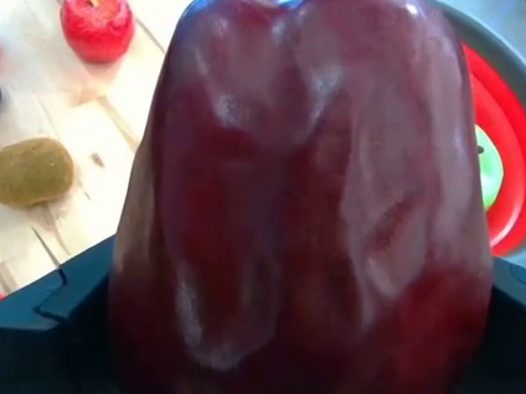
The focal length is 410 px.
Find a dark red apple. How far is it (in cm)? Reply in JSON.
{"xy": [97, 17], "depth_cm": 41.4}
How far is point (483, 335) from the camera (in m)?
0.068
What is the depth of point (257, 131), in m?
0.062
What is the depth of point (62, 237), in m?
0.371
